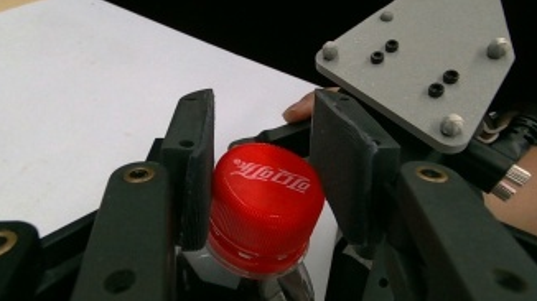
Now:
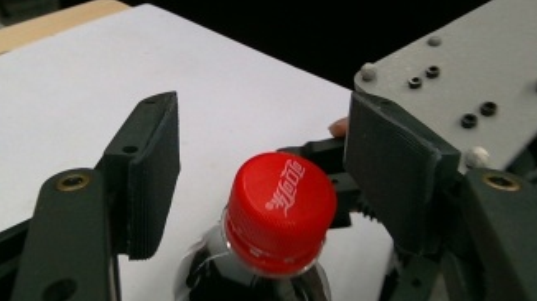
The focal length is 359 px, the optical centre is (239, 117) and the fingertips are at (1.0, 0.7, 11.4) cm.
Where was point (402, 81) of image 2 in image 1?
[364, 57]
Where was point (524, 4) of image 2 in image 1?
out of view
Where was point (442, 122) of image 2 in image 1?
[410, 94]
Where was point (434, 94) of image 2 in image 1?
[397, 67]
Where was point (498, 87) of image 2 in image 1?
[454, 56]
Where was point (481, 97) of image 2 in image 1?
[441, 67]
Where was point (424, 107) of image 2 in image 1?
[390, 81]
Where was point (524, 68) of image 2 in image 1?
[473, 36]
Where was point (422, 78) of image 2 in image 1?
[383, 52]
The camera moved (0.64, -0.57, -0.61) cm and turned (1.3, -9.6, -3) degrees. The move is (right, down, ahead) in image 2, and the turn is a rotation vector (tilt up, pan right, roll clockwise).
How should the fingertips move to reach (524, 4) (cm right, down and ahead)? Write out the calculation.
Same point in image 1: out of view, so can't triangulate
Depth: about 13.8 cm
Right of the camera: about 11.1 cm
Down from the camera: about -4.4 cm
Offset = (right, down, depth) - fingertips = (11.1, -4.4, 13.8) - (1.0, 0.7, 11.4) = (10.1, -5.1, 2.4) cm
Between the fingers? no
